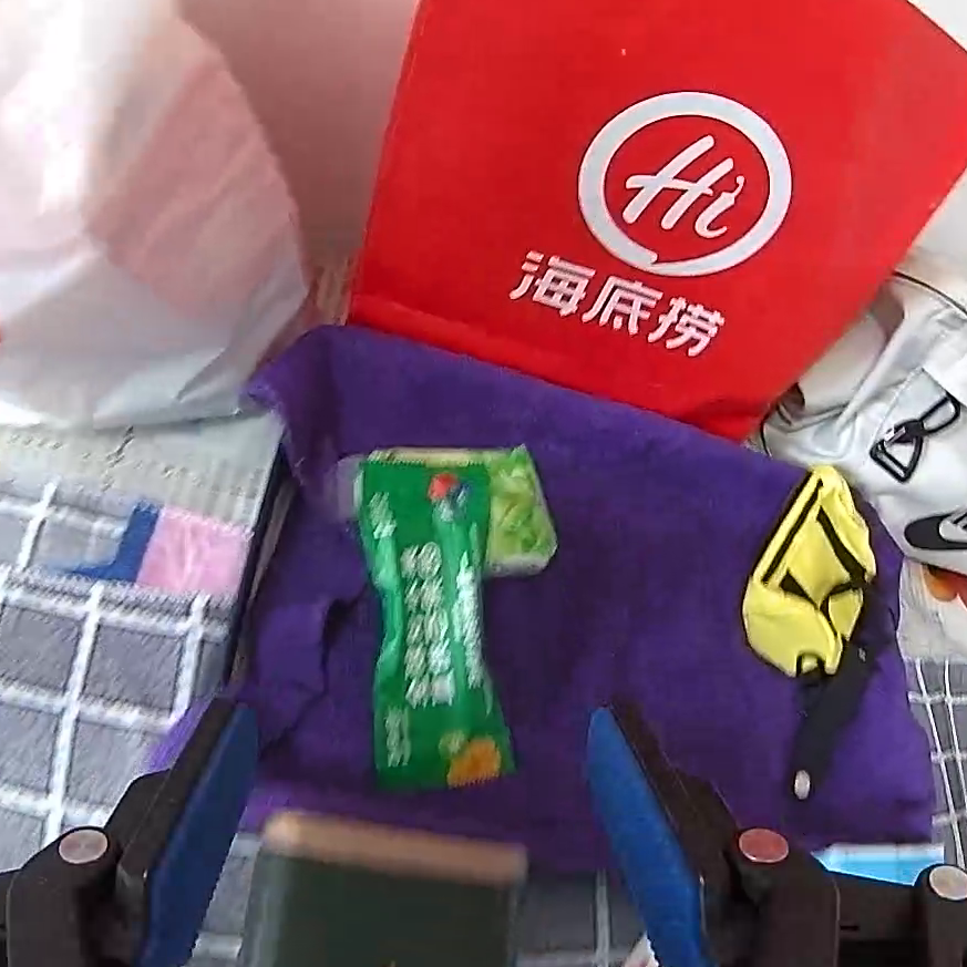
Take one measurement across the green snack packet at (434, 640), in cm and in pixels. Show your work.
Real size ≈ 12.3 cm
Endpoints: (420, 464), (446, 786)
Apparent size = √((446 - 420)² + (786 - 464)²) = 323 px
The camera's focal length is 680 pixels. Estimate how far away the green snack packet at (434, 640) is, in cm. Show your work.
Distance = focal length × real size / apparent size = 680 × 12.3 / 323 = 25.9 cm
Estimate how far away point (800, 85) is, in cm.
17.3
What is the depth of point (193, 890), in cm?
7.9
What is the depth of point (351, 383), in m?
0.30
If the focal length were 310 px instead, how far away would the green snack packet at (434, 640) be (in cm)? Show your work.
Distance = focal length × real size / apparent size = 310 × 12.3 / 323 = 11.8 cm
